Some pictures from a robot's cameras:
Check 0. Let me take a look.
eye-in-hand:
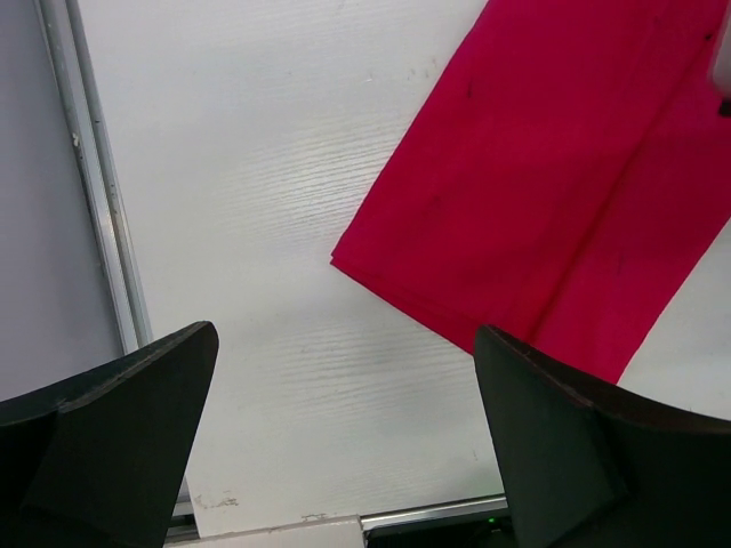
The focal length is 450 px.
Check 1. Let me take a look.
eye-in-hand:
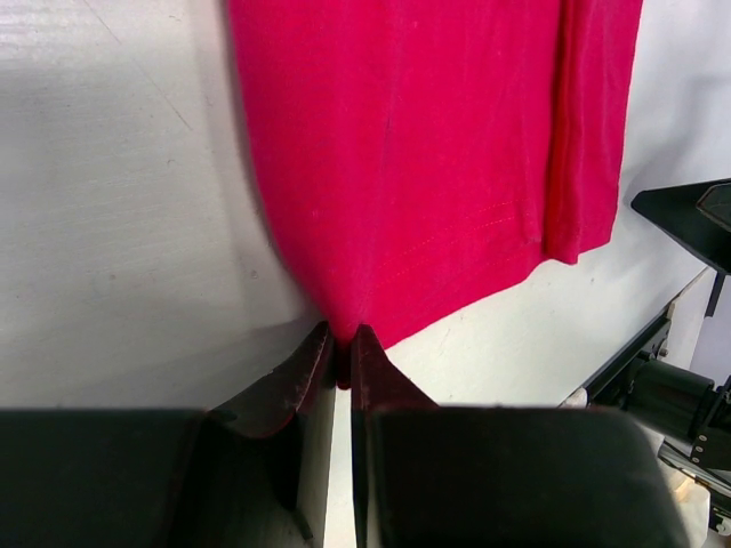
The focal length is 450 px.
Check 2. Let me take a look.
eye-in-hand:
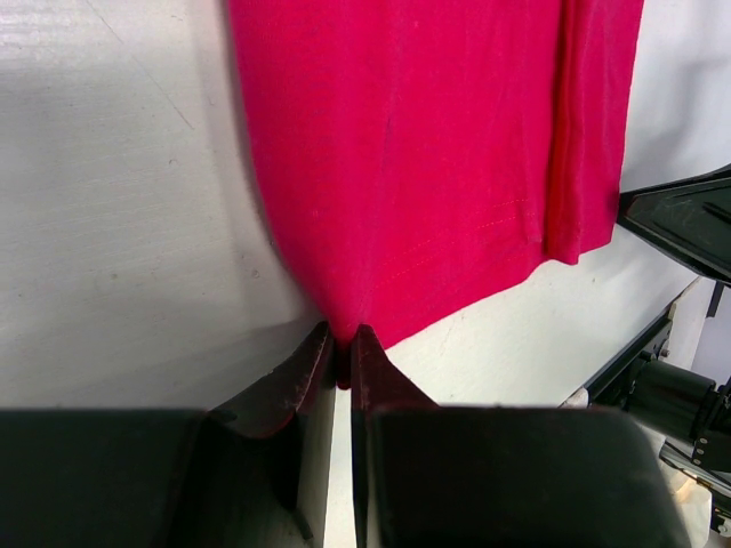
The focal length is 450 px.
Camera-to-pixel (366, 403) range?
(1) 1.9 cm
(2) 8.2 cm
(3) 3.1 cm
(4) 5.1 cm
2
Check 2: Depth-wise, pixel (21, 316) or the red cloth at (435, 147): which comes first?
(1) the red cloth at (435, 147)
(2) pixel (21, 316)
2
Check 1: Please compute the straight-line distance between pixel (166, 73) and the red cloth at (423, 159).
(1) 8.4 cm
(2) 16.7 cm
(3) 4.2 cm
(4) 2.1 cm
1
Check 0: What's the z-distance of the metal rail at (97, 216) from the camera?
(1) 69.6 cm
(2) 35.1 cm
2
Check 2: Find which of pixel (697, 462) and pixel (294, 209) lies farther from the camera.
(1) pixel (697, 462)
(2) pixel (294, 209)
1
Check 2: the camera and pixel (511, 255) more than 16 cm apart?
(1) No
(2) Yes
2
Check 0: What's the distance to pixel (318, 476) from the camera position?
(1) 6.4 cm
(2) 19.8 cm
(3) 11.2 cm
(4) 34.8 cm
4
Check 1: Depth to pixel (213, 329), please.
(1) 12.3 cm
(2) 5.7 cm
1
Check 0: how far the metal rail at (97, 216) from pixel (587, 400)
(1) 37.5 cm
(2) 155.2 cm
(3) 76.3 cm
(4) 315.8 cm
1
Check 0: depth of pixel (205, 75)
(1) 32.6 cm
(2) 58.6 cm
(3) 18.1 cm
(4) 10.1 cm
1
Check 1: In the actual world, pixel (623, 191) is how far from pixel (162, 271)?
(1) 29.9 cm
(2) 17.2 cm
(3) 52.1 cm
1
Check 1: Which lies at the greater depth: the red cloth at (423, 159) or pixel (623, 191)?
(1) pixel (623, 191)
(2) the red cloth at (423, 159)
1
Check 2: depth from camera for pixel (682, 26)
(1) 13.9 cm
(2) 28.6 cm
2
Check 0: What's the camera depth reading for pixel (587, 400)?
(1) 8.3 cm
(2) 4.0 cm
1
